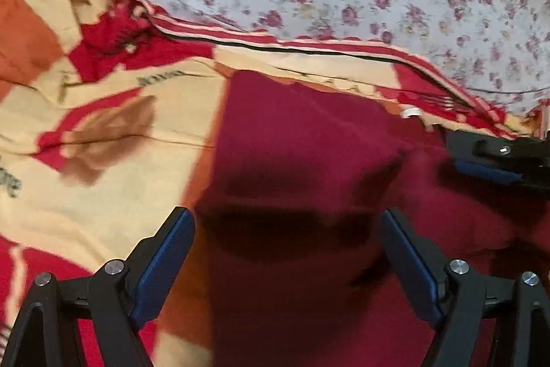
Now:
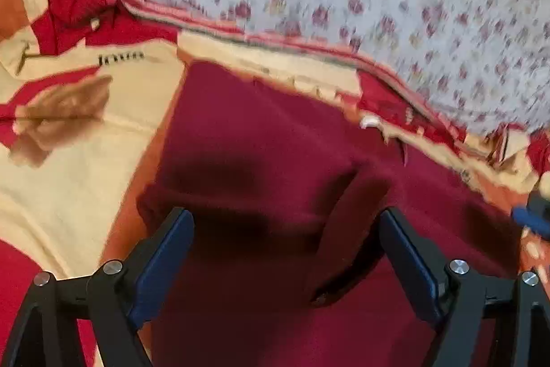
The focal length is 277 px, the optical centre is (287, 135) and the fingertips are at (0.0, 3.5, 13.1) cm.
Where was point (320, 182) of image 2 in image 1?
[368, 174]
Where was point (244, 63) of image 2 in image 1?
[282, 69]
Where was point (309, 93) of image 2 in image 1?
[349, 92]
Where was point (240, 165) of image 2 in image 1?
[288, 166]
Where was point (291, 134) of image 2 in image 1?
[336, 132]
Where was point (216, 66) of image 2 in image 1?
[256, 75]
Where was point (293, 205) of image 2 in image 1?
[342, 198]
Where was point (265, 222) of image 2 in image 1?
[315, 217]
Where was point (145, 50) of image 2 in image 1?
[184, 68]
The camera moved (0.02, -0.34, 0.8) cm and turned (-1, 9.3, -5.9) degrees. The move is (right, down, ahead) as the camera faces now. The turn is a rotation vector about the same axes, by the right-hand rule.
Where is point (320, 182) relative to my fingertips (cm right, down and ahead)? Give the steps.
In image 1: (368, 174)
Lens distortion: small
Corrected for the turn = (368, 174) rotated by (1, -9.3, 5.9) degrees = (317, 173)
Disparity in y = 173 - 182 = -9 px, too small to triangulate
Depth ≈ 19.3 cm
Right of the camera = (x - centre x) × depth / focal length = (320 - 287) × 19.3 / 277 = 2.3 cm
Down from the camera = (y - centre y) × depth / focal length = (182 - 135) × 19.3 / 277 = 3.3 cm
Offset = (right, down, depth) - fingertips = (2.3, 3.3, 19.3) - (0.0, 3.5, 13.1) = (2.3, -0.2, 6.2) cm
Between the fingers? no
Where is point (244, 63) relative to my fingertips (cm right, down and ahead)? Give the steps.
In image 1: (282, 69)
Lens distortion: small
Corrected for the turn = (282, 69) rotated by (1, -9.3, 5.9) degrees = (244, 60)
Disparity in y = 60 - 63 = -3 px, too small to triangulate
Depth ≈ 34.7 cm
Right of the camera ≈ -5.5 cm
Down from the camera ≈ -9.4 cm
Offset = (right, down, depth) - fingertips = (-5.5, -9.4, 34.7) - (0.0, 3.5, 13.1) = (-5.5, -12.9, 21.6) cm
Between the fingers? no
